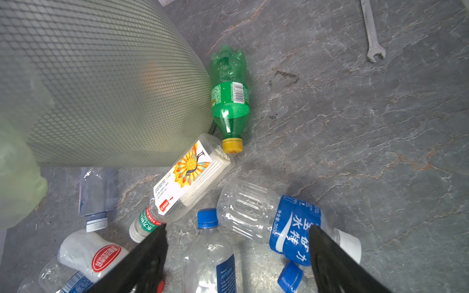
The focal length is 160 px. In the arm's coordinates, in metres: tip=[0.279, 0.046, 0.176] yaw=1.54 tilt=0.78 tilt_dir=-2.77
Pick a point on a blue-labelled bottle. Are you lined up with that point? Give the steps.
Blue-labelled bottle: at (272, 219)
Going straight down, the gripper lands at: (268, 208)
Gap right in the image ≈ 0.004 m
Gap up in the image ≈ -0.011 m
Image right, in the arm's axes = (cos(yaw), sin(yaw)) = (cos(1.54), sin(1.54)) = (0.031, 1.000)
Image up, in the arm's axes = (-sin(yaw), cos(yaw)) = (-1.000, 0.031)
Move = gap right × image right + gap up × image up = 0.004 × (0.031, 1.000) + (-0.011) × (-1.000, 0.031) = (0.011, 0.004) m
New position = tip + move = (0.279, 0.046) + (0.011, 0.004) = (0.290, 0.050) m
Distance to move = √(0.011² + 0.004²) = 0.012 m
Lined up (within 0.02 m)? 0.012 < 0.02, so yes
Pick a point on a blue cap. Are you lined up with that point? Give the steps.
Blue cap: at (207, 220)
Going straight down, the gripper lands at: (268, 208)
Gap right in the image ≈ -0.090 m
Gap up in the image ≈ -0.021 m
Image right, in the arm's axes = (cos(yaw), sin(yaw)) = (cos(1.54), sin(1.54)) = (0.031, 1.000)
Image up, in the arm's axes = (-sin(yaw), cos(yaw)) = (-1.000, 0.031)
Move = gap right × image right + gap up × image up = -0.090 × (0.031, 1.000) + (-0.021) × (-1.000, 0.031) = (0.018, -0.091) m
New position = tip + move = (0.279, 0.046) + (0.018, -0.091) = (0.297, -0.045) m
Distance to move = √(0.018² + (-0.091)²) = 0.093 m
Lined up (within 0.02 m)? 0.093 ≥ 0.02, so no
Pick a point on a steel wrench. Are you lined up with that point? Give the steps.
Steel wrench: at (375, 49)
Going straight down, the gripper lands at: (268, 208)
Gap right in the image ≈ 0.154 m
Gap up in the image ≈ 0.201 m
Image right, in the arm's axes = (cos(yaw), sin(yaw)) = (cos(1.54), sin(1.54)) = (0.031, 1.000)
Image up, in the arm's axes = (-sin(yaw), cos(yaw)) = (-1.000, 0.031)
Move = gap right × image right + gap up × image up = 0.154 × (0.031, 1.000) + 0.201 × (-1.000, 0.031) = (-0.196, 0.160) m
New position = tip + move = (0.279, 0.046) + (-0.196, 0.160) = (0.083, 0.206) m
Distance to move = √((-0.196)² + 0.160²) = 0.253 m
Lined up (within 0.02 m)? 0.253 ≥ 0.02, so no
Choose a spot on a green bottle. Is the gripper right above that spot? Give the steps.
Green bottle: at (230, 99)
Going straight down, the gripper lands at: (268, 208)
Gap right in the image ≈ -0.048 m
Gap up in the image ≈ 0.139 m
Image right, in the arm's axes = (cos(yaw), sin(yaw)) = (cos(1.54), sin(1.54)) = (0.031, 1.000)
Image up, in the arm's axes = (-sin(yaw), cos(yaw)) = (-1.000, 0.031)
Move = gap right × image right + gap up × image up = -0.048 × (0.031, 1.000) + 0.139 × (-1.000, 0.031) = (-0.140, -0.044) m
New position = tip + move = (0.279, 0.046) + (-0.140, -0.044) = (0.139, 0.002) m
Distance to move = √((-0.140)² + (-0.044)²) = 0.147 m
Lined up (within 0.02 m)? 0.147 ≥ 0.02, so no
